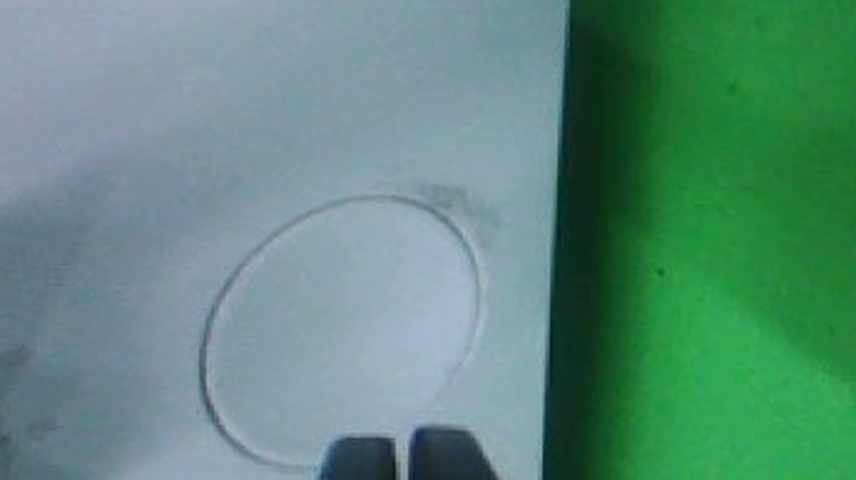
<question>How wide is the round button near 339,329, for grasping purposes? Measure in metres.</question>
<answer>0.034 meters</answer>
